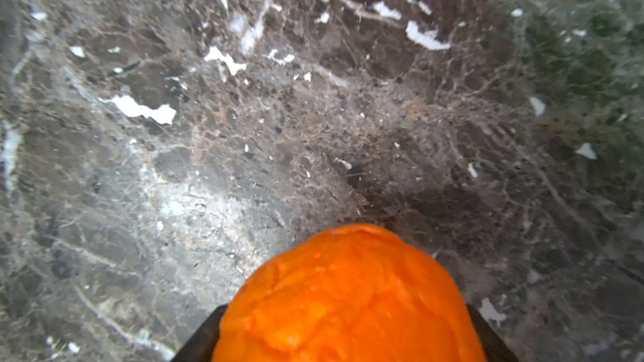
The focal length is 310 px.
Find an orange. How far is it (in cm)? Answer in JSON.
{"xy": [349, 332], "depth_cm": 6.0}
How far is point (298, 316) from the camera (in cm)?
6.2
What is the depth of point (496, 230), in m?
0.14
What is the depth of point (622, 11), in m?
0.14
